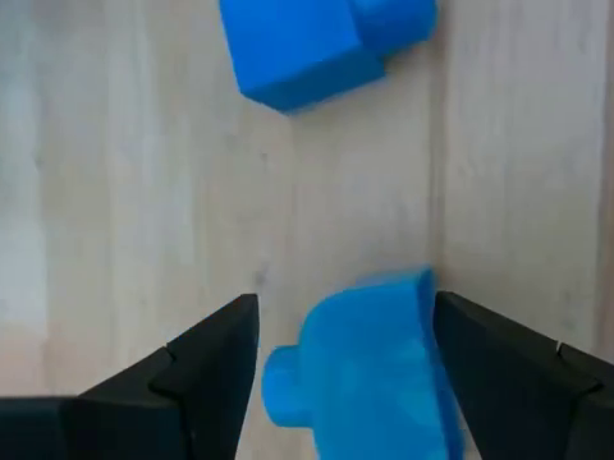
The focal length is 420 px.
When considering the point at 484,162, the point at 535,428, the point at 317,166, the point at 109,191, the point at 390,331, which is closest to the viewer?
the point at 535,428

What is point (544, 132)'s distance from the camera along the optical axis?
0.120m

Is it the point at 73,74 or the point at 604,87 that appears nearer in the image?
the point at 604,87

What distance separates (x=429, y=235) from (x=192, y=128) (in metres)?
0.102

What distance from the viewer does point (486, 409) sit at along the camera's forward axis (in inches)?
3.18

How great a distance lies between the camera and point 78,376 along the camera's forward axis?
0.213 metres

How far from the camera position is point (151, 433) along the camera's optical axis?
0.050 m

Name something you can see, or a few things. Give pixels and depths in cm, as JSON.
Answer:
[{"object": "blue block", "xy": [372, 364], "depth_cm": 10.2}]

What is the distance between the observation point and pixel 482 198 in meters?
0.128

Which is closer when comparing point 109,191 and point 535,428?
point 535,428

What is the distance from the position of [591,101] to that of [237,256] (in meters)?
0.127

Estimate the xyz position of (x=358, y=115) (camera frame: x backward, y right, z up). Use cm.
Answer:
(-14.1, 1.8, 3.9)

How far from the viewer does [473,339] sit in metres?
0.085

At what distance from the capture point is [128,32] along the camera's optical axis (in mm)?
178

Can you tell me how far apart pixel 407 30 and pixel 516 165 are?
0.170 ft

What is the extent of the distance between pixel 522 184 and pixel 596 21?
0.154 ft

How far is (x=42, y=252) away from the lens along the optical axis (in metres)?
0.215

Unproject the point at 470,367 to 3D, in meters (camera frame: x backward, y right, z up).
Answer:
(-0.086, 0.034, -0.029)
